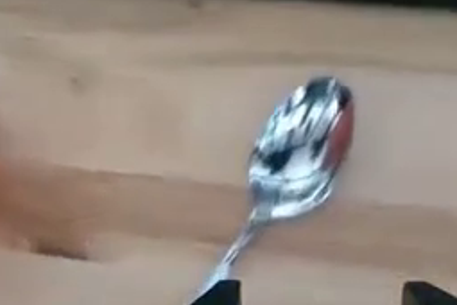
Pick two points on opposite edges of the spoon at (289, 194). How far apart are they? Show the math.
Physical size ≈ 3.4 cm
Edges: (250, 179), (318, 206)
Size in the image = √((318 - 250)² + (206 - 179)²) = 73 px
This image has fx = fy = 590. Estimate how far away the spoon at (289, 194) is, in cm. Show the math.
Depth = focal length × physical size / size in the image = 590 × 3.4 / 73 = 27.5 cm
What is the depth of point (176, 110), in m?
0.28
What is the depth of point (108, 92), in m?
0.29
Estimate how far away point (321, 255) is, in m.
0.26
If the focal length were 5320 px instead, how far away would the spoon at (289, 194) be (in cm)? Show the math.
Depth = focal length × physical size / size in the image = 5320 × 3.4 / 73 = 247.8 cm
